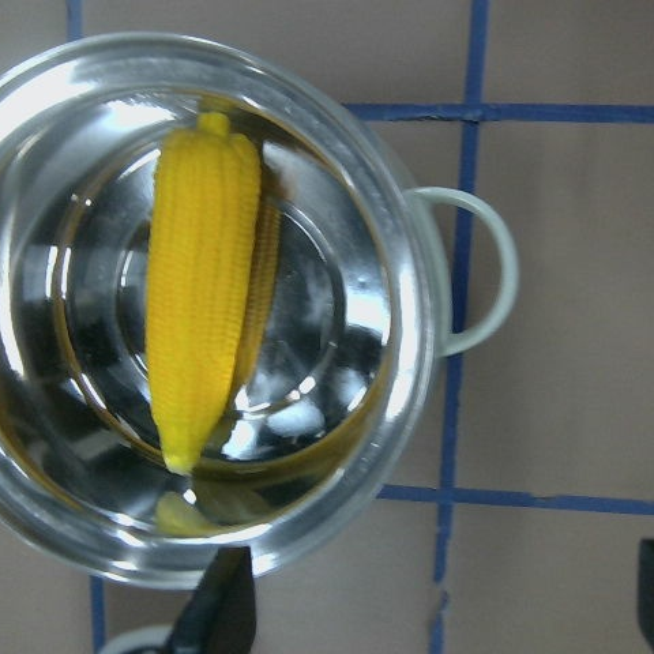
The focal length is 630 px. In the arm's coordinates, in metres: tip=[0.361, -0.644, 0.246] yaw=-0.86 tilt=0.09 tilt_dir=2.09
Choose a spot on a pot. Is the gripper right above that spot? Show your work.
Pot: at (57, 146)
Where the gripper would land: (450, 386)
Error right in the picture ≈ -0.177 m
Error up in the picture ≈ 0.135 m
Picture right, in the arm's axes = (cos(yaw), sin(yaw)) = (cos(-0.86), sin(-0.86)) = (0.652, -0.758)
Picture up, in the arm's axes = (-sin(yaw), cos(yaw)) = (0.758, 0.652)
Move = error right × picture right + error up × picture up = -0.177 × (0.652, -0.758) + 0.135 × (0.758, 0.652) = (-0.013, 0.222) m
New position = tip + move = (0.361, -0.644) + (-0.013, 0.222) = (0.348, -0.422) m
Length of the move = √((-0.013)² + 0.222²) = 0.222 m
Lined up (within 0.02 m)? 0.222 ≥ 0.02, so no
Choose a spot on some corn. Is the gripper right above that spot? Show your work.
Corn: at (206, 196)
Where the gripper would land: (450, 386)
Error right in the picture ≈ -0.111 m
Error up in the picture ≈ 0.110 m
Picture right, in the arm's axes = (cos(yaw), sin(yaw)) = (cos(-0.86), sin(-0.86)) = (0.652, -0.758)
Picture up, in the arm's axes = (-sin(yaw), cos(yaw)) = (0.758, 0.652)
Move = error right × picture right + error up × picture up = -0.111 × (0.652, -0.758) + 0.110 × (0.758, 0.652) = (0.011, 0.156) m
New position = tip + move = (0.361, -0.644) + (0.011, 0.156) = (0.372, -0.488) m
Length of the move = √(0.011² + 0.156²) = 0.156 m
Lined up (within 0.02 m)? 0.156 ≥ 0.02, so no
